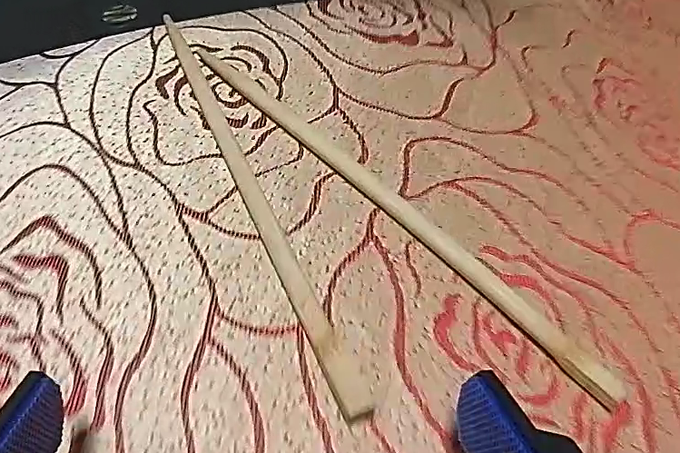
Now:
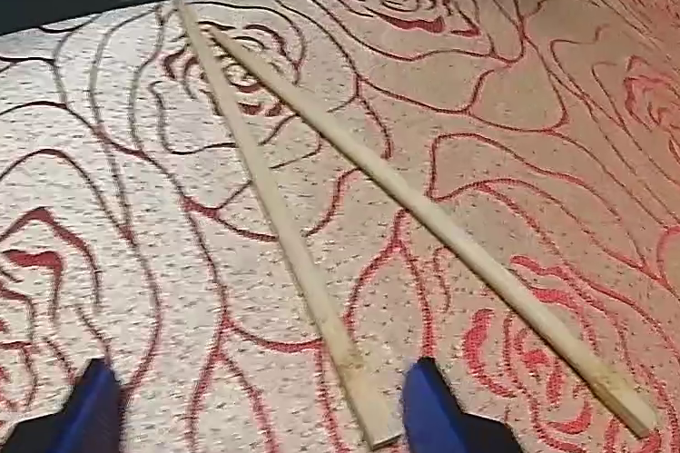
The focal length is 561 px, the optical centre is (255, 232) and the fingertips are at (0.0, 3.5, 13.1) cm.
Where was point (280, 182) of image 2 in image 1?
[263, 187]
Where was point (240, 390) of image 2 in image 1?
[228, 370]
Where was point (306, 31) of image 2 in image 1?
[288, 49]
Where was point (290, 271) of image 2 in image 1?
[273, 266]
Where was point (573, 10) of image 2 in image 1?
[545, 18]
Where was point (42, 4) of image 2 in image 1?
[43, 31]
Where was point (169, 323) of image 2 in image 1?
[163, 314]
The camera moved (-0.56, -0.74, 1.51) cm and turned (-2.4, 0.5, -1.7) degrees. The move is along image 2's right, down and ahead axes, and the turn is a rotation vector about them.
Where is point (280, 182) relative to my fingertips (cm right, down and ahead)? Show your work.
Match in image 1: (263, 187)
Lens distortion: small
Without the rotation = (263, 187) rotated by (2.4, -0.5, 1.7) degrees = (260, 163)
Parallax in x = 260 − 280 = -20 px
Pixels from centre = 260 − 255 = 5 px
Depth = (focal length × move right − pixels from centre × move ahead) / parallax = (561 × (-0.56) − 5 × 1.51) / (-20) = (-314.16 − 7.55) / (-20) = -321.71 / (-20) = 16.1 cm
Right of the camera = (x − centre x) × depth / focal length = (280 − 255) × 16.1 / 561 = 0.7 cm
Down from the camera = (y − centre y) × depth / focal length = (182 − 232) × 16.1 / 561 = -1.4 cm
From the fingertips = (right, down, depth) − fingertips = (0.7, -1.4, 16.1) − (0.0, 3.5, 13.1) = (0.7, -4.9, 3.0) cm
Is that point where the fingertips would close? no
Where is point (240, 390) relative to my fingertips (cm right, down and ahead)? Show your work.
Match in image 1: (228, 370)
Lens distortion: small
Without the rotation = (228, 370) rotated by (2.4, -0.5, 1.7) degrees = (220, 344)
Parallax in y = 344 − 390 = -46 px
Pixels from centre = 344 − 232 = 112 px
Depth = (focal length × move down − pixels from centre × move ahead) / parallax = (561 × (-0.74) − 112 × 1.51) / (-46) = (-415.14 − 169.12) / (-46) = -584.26 / (-46) = 12.7 cm
Right of the camera = (x − centre x) × depth / focal length = (240 − 255) × 12.7 / 561 = -0.3 cm
Down from the camera = (y − centre y) × depth / focal length = (390 − 232) × 12.7 / 561 = 3.6 cm
From the fingertips = (right, down, depth) − fingertips = (-0.3, 3.6, 12.7) − (0.0, 3.5, 13.1) = (-0.3, 0.1, -0.4) cm
Is that point where the fingertips would close? yes
